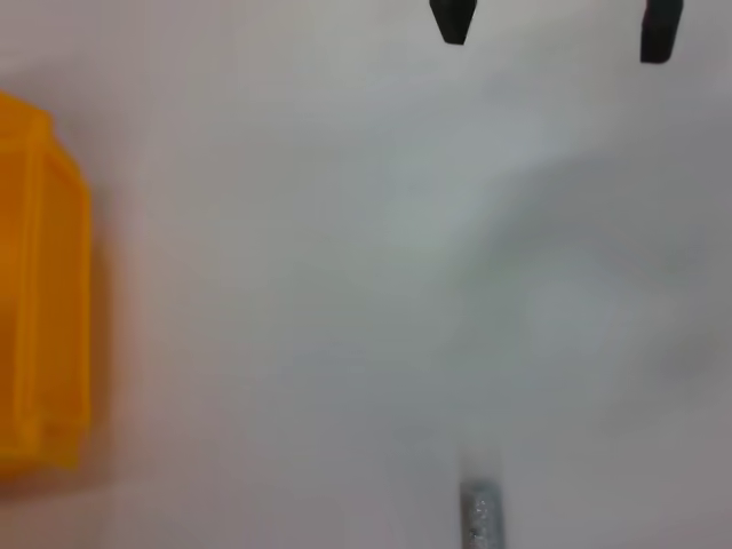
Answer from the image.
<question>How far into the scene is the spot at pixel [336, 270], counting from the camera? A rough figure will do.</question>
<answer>0.30 m</answer>
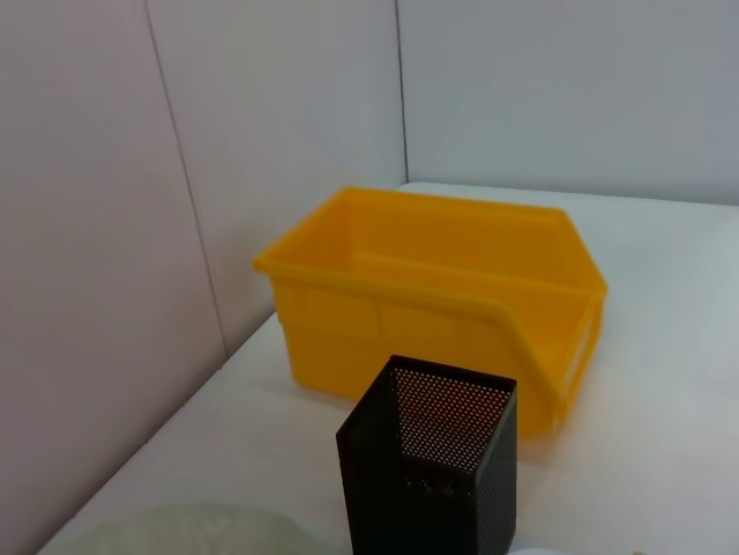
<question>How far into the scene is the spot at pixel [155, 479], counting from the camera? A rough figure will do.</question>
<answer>0.48 m</answer>
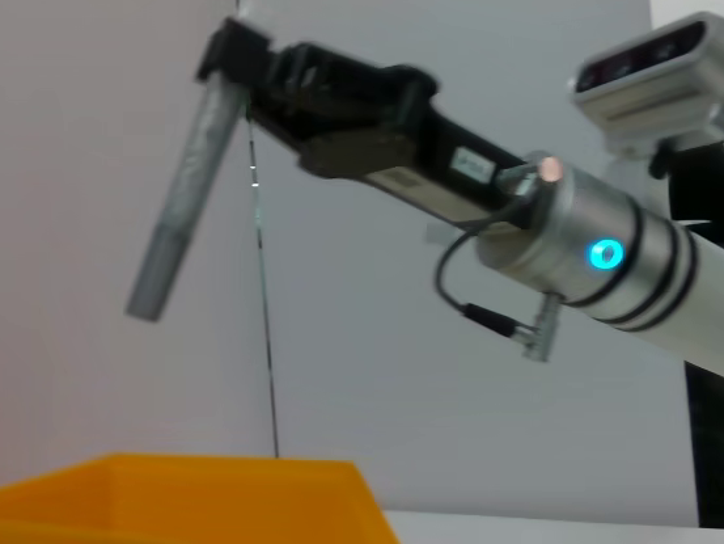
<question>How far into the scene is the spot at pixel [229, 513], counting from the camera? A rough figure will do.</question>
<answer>0.47 m</answer>
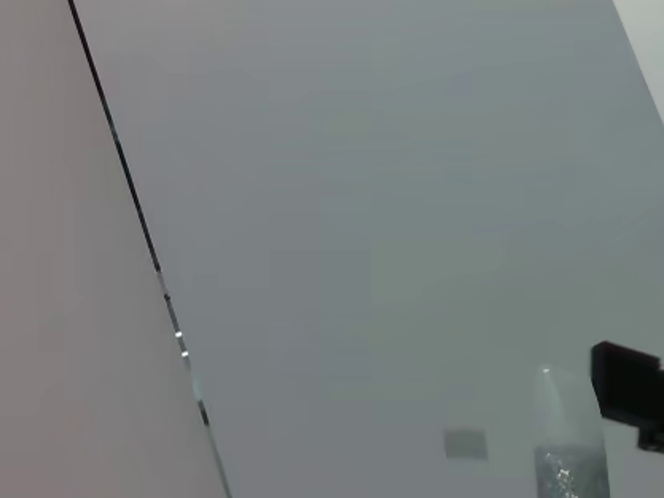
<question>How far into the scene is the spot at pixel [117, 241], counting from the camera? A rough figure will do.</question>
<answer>0.76 m</answer>
